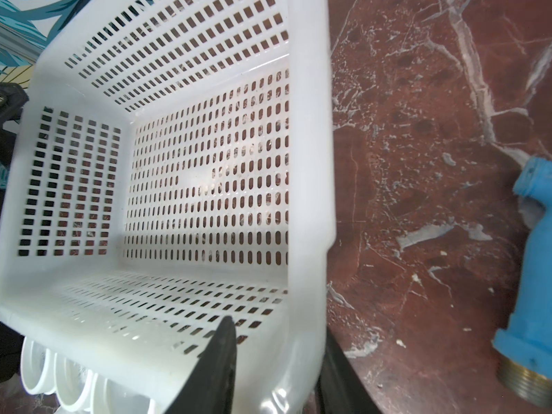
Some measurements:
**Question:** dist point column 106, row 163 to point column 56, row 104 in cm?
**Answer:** Approx. 7.5 centimeters

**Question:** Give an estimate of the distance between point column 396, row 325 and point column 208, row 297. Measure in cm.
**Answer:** Approx. 13.7 centimeters

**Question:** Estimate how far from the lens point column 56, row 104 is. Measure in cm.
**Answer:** Approx. 26.4 centimeters

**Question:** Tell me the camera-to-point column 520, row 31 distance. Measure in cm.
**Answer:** Approx. 14.5 centimeters

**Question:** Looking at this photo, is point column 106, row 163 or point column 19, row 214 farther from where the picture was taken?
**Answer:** Point column 106, row 163

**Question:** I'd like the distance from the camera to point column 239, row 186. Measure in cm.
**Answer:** Approx. 22.3 centimeters

